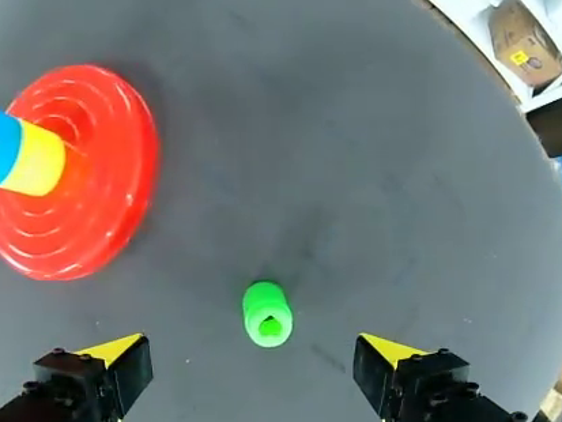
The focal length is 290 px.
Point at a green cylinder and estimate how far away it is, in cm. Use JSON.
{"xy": [268, 313], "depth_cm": 14.2}
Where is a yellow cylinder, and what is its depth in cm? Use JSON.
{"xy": [40, 157], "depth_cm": 13.6}
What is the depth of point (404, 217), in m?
0.201
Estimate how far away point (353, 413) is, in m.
0.201
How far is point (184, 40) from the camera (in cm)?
18.9
